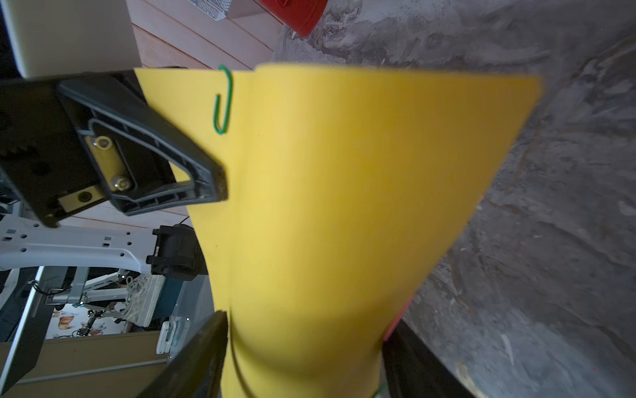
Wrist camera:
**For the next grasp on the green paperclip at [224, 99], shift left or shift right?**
Left.

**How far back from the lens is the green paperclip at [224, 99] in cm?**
Approx. 7.3 cm.

